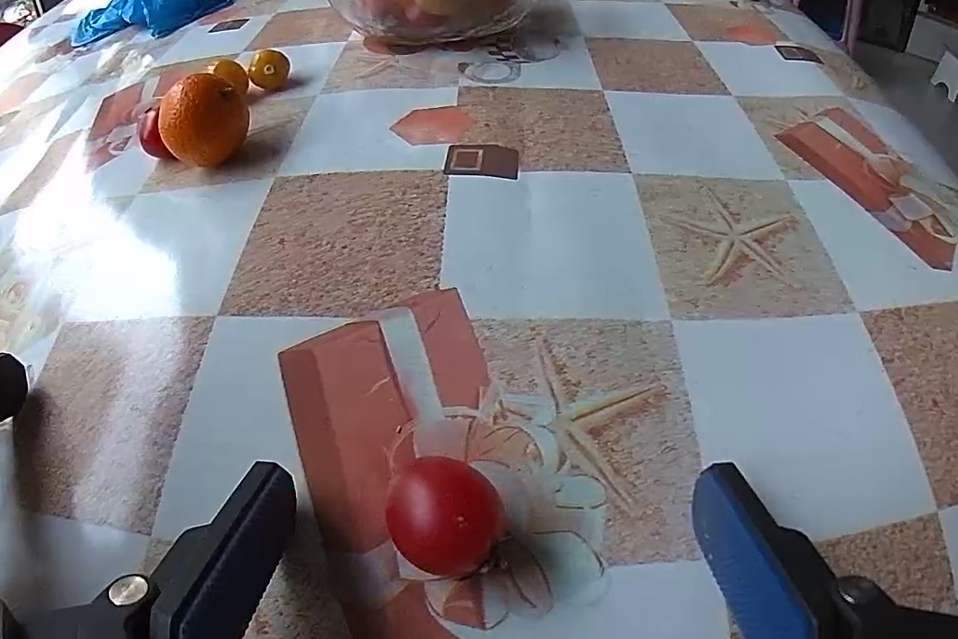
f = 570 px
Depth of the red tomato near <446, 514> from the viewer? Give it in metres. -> 0.095 metres
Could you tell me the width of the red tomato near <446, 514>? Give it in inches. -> 0.8 inches
